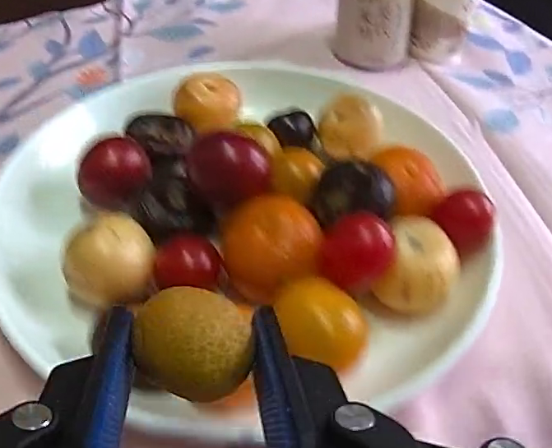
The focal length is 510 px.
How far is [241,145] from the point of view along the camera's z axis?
22.9cm

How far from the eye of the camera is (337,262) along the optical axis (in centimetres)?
19.7

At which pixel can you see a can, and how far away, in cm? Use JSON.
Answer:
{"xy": [372, 9], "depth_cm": 37.4}

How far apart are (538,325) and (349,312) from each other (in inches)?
4.63

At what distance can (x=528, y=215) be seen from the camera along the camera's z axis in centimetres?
28.8

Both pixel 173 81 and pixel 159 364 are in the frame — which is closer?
pixel 159 364

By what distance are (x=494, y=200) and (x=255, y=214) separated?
0.169 m

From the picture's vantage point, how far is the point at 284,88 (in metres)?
0.334

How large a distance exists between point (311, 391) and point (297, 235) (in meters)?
0.120

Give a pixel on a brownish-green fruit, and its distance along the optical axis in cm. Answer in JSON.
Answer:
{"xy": [193, 343], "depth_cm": 10.5}

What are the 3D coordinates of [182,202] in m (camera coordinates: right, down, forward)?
(-0.045, -0.010, 0.242)

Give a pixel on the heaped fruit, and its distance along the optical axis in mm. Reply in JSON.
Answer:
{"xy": [271, 240], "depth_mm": 207}

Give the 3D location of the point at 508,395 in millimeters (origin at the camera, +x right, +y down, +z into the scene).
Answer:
(109, 78, 205)

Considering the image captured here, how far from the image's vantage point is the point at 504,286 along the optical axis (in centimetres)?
25.0

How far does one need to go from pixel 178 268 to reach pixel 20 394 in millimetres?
89

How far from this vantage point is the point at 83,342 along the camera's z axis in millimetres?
202

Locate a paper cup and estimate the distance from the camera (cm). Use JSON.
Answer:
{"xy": [445, 6], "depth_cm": 38.3}

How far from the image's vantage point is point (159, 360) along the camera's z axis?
0.345 ft

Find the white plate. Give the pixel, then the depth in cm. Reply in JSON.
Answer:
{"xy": [22, 280], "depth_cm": 20.7}

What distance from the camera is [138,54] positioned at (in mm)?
409

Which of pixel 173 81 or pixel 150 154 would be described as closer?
pixel 150 154

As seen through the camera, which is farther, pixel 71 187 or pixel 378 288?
pixel 71 187
